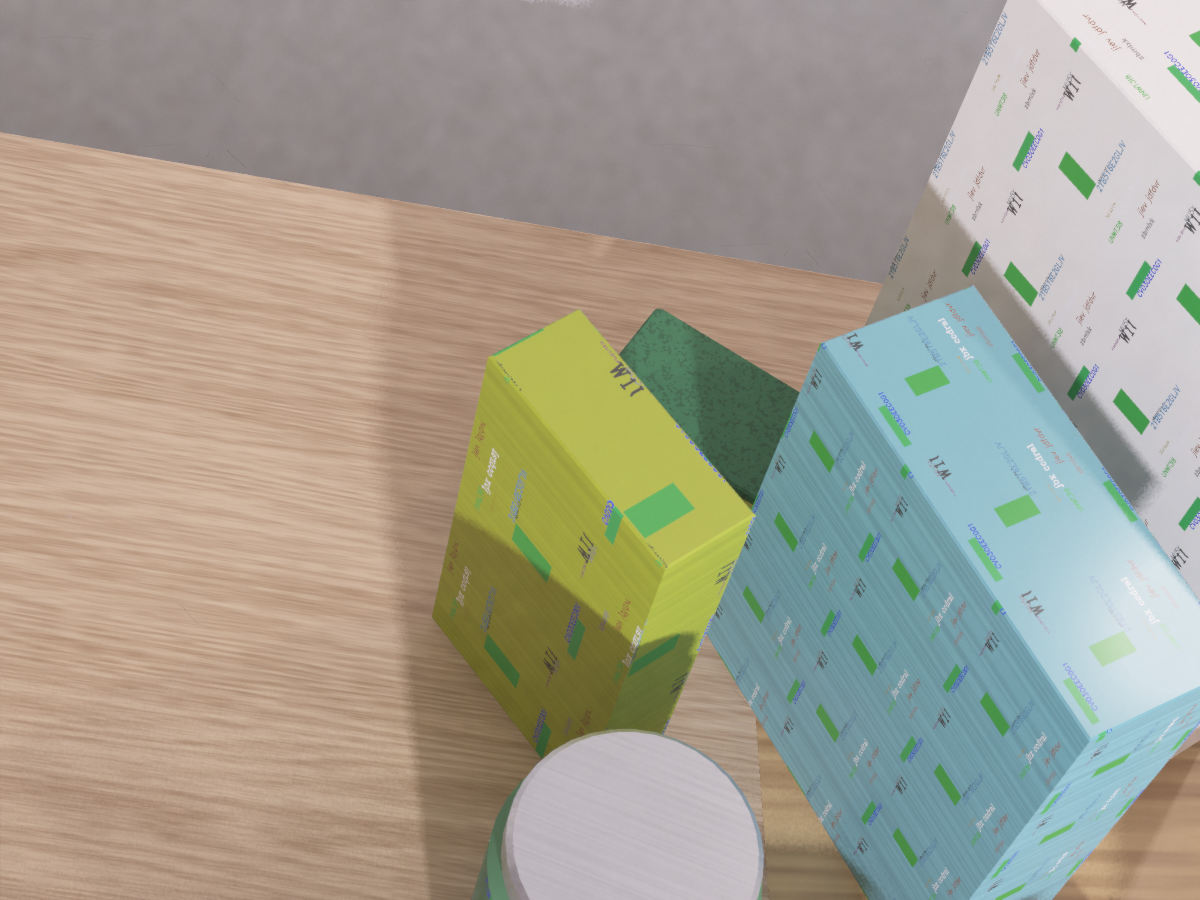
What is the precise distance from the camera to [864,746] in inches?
34.04

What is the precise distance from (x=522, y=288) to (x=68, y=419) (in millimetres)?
201

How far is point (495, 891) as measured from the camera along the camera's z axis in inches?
29.29

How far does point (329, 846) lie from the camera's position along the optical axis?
884 millimetres

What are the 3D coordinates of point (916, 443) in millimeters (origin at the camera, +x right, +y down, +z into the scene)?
(102, -2, 776)

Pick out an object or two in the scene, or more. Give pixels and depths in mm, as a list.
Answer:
- box [583, 542]: 797 mm

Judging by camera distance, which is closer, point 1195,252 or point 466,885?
point 1195,252

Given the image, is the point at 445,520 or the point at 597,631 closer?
the point at 597,631

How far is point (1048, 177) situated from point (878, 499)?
128 millimetres

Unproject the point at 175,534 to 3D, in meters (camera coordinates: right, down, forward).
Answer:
(-0.166, 0.033, 0.943)

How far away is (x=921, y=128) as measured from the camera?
1358mm

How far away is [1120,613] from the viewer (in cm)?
75.4

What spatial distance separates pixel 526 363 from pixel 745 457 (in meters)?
0.194

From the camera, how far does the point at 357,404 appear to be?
0.989 m

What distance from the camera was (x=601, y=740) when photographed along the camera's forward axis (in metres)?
0.757

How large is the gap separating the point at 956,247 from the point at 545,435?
0.191m

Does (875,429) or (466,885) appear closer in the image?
(875,429)

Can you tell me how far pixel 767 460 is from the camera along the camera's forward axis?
3.165 ft
